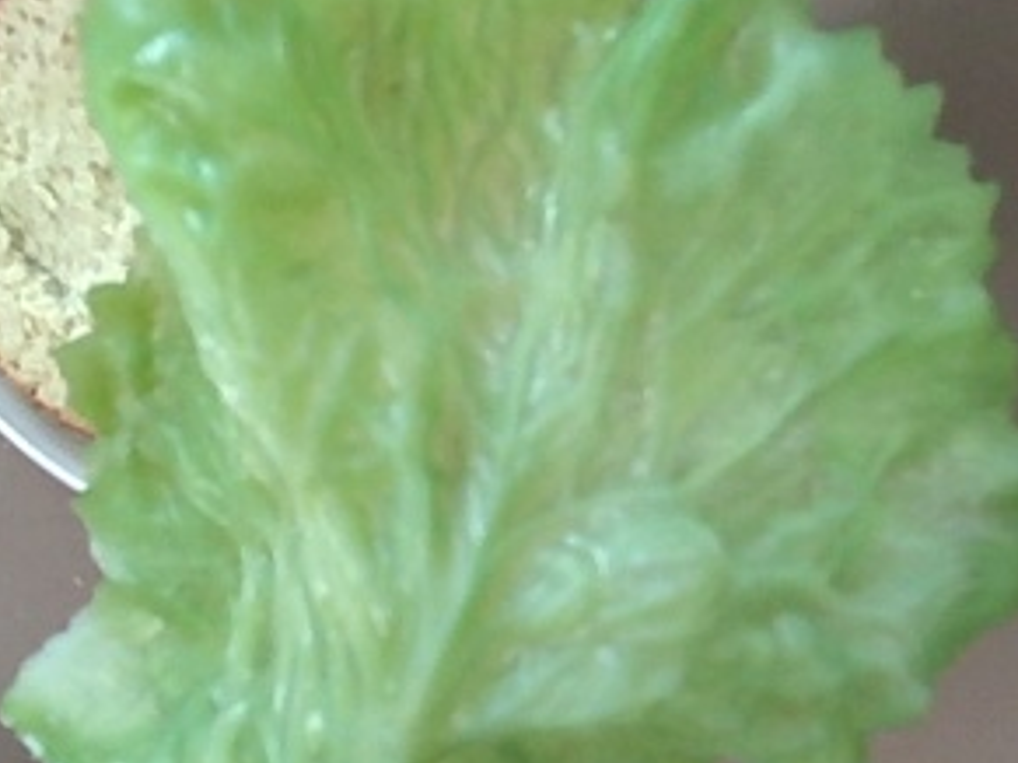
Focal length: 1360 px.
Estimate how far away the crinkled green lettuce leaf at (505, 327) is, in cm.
15.8
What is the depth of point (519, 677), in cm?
14.7
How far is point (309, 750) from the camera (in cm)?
14.3
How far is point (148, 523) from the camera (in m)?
0.16
